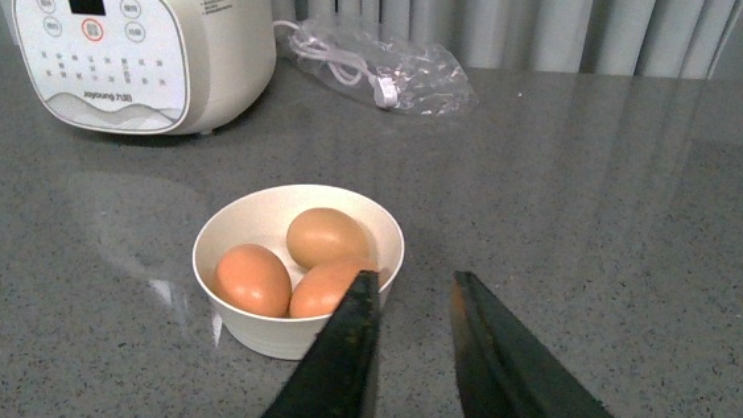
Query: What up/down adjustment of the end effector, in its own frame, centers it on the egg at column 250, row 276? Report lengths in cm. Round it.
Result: The TCP, moving up or down in the tool frame to center on the egg at column 250, row 276, needs to go 12 cm down.
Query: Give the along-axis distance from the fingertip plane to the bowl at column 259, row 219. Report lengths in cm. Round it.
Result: Approximately 20 cm.
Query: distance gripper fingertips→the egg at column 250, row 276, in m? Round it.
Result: It measures 0.20 m.
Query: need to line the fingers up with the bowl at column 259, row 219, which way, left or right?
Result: That's left.
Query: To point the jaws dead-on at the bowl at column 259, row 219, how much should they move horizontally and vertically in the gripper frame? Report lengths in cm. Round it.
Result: Shift 8 cm to the left and 13 cm down.
